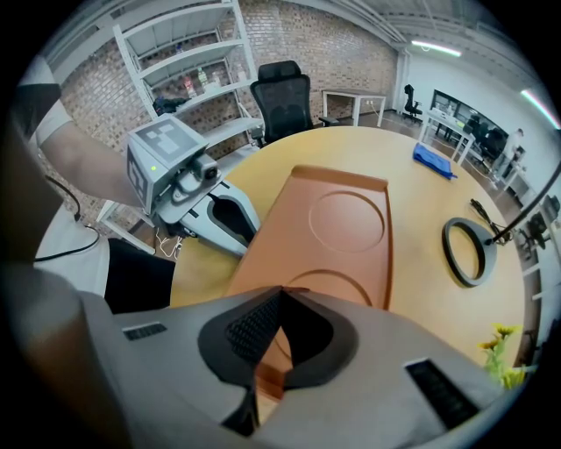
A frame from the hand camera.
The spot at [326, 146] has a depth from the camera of 36.1 cm.
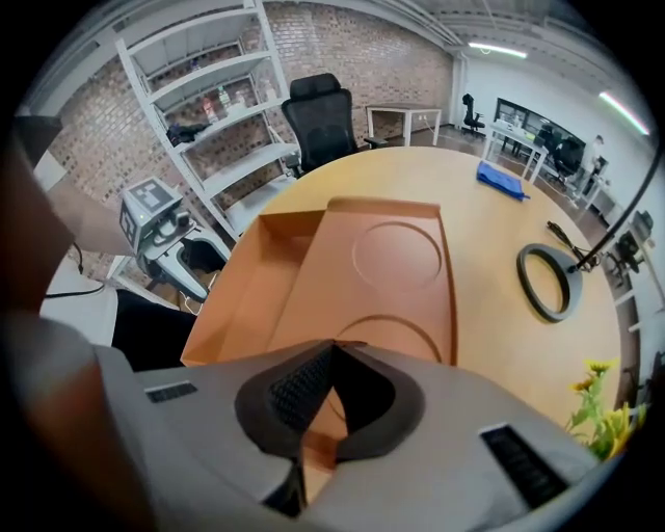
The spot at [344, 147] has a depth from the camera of 102.6 cm.
